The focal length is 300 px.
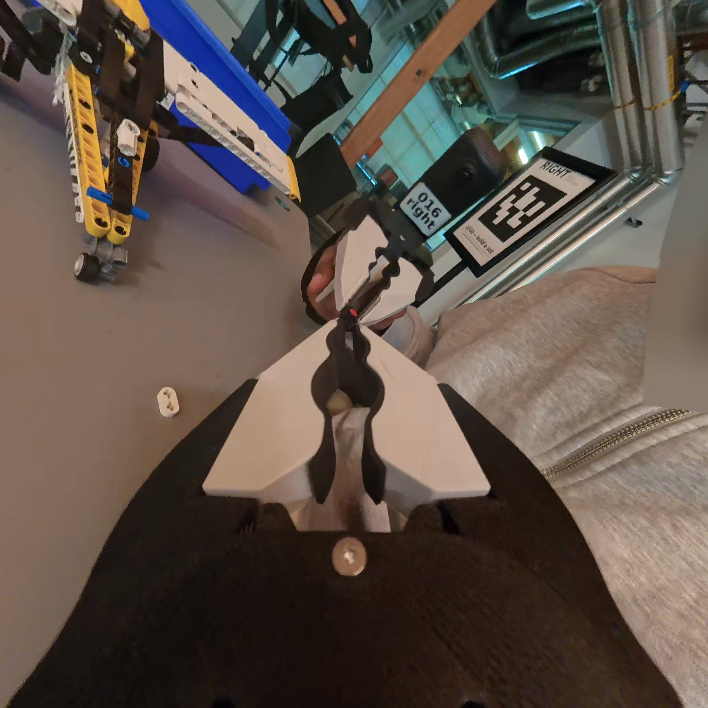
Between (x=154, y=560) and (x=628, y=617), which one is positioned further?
(x=628, y=617)

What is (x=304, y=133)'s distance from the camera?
1.94m

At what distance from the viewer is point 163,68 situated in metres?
0.19

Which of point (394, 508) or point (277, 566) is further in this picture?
point (394, 508)

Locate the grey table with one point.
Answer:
(191,306)

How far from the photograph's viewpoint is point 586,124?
8.193ft

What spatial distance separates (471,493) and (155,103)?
26.3 cm

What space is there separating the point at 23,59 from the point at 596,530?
0.46 metres

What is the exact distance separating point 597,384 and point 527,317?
10.2 cm

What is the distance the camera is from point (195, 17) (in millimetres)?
444

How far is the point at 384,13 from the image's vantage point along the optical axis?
15.634 feet

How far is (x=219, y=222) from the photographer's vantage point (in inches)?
12.57

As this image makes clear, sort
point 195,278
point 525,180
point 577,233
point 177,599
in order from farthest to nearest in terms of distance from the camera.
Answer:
point 577,233, point 525,180, point 195,278, point 177,599

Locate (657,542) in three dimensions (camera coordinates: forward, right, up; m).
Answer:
(0.158, 0.161, -0.100)

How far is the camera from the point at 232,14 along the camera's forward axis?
4.40 metres

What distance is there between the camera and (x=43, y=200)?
0.17 meters

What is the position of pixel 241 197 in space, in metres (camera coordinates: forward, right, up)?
(0.416, -0.157, 0.219)

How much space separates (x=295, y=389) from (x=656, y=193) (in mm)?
3602
